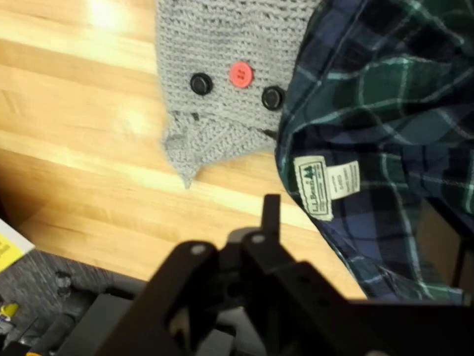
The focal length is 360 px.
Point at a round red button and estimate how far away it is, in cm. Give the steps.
Position in the image: (242, 74)
Edge pixels: (241, 62), (241, 88)
Size in the image = 88 - 62 = 26 px
Real size ~ 1.9 cm
Distance from the camera = focal length * real size / size in the image = 360 * 1.9 / 26 = 26.3 cm
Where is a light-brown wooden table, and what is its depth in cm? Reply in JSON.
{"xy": [96, 173], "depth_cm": 39.3}
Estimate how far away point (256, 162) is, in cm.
33.9
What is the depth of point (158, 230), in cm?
42.7
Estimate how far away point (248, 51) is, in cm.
26.7
